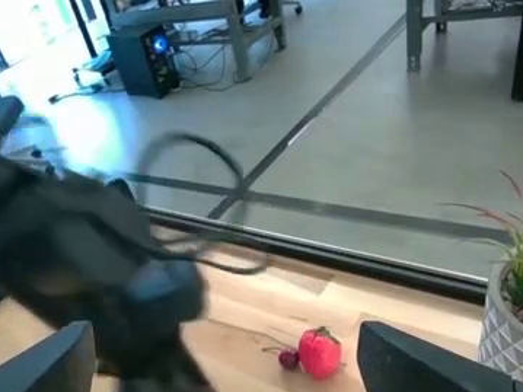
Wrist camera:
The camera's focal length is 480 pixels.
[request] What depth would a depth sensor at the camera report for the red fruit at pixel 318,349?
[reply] 477 millimetres
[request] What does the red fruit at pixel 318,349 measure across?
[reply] 47 millimetres
